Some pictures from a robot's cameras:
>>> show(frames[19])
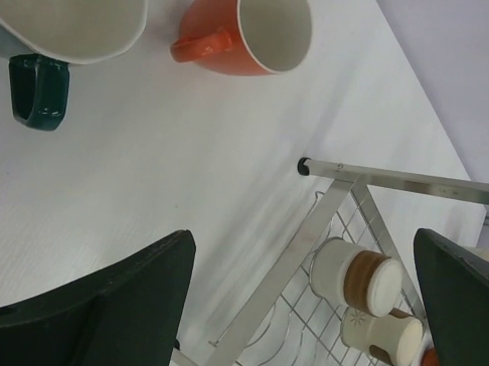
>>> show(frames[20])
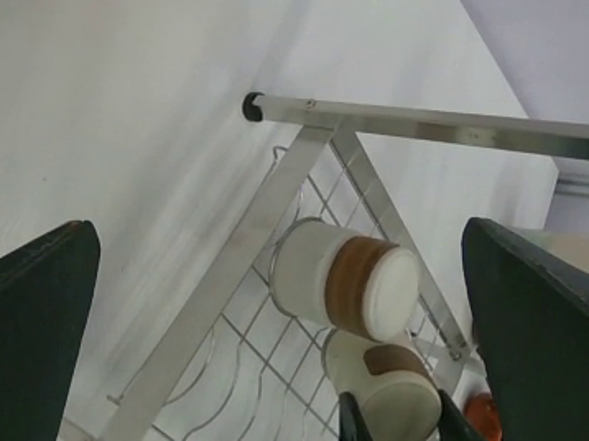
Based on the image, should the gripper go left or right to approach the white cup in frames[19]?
Right

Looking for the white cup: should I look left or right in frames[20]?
Right

